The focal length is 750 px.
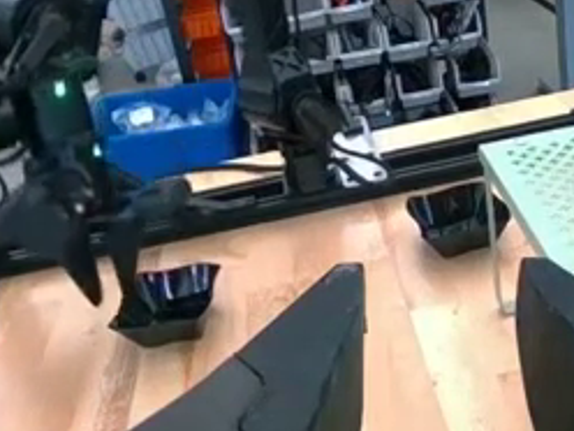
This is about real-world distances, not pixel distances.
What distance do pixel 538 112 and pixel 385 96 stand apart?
4.920ft

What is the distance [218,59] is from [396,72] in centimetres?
68.8

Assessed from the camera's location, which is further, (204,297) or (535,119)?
(535,119)

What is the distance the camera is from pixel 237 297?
0.709m

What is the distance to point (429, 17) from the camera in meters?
2.261

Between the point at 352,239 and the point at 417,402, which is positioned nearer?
the point at 417,402

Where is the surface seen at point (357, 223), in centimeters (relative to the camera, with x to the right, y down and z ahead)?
(7.5, 0.8, 77.9)

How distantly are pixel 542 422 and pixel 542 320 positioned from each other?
1.3cm

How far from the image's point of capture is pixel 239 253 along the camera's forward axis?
0.779 m

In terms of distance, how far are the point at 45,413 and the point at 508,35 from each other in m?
3.320

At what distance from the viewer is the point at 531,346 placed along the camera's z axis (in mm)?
96

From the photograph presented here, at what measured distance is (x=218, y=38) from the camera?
2619 millimetres

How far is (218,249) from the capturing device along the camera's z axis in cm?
79.7

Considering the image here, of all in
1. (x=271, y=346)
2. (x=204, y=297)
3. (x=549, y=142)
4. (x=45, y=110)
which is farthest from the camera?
(x=204, y=297)

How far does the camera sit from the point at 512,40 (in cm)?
343.5

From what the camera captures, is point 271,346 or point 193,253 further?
point 193,253

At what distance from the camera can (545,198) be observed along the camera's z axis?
1.512ft

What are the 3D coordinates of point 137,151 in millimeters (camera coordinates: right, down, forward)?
(-458, -202, 2376)

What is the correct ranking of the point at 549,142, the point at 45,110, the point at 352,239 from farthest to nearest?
1. the point at 352,239
2. the point at 45,110
3. the point at 549,142

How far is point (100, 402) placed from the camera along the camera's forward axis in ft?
2.051

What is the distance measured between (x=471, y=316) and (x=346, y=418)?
55.2 cm

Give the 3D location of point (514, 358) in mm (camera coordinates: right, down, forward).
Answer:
(174, 108, 561)

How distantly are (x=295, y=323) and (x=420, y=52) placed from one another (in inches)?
90.26
